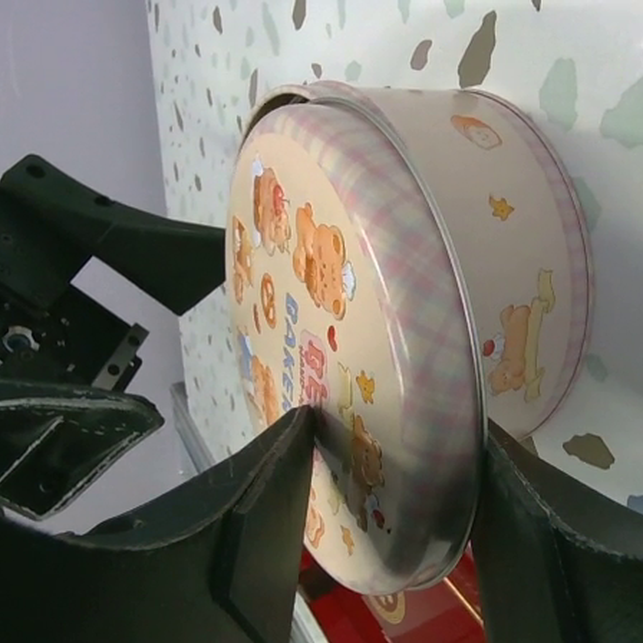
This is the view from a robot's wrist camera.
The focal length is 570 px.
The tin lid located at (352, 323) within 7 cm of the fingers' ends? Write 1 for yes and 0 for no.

1

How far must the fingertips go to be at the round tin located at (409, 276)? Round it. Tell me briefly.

It's 5 cm.

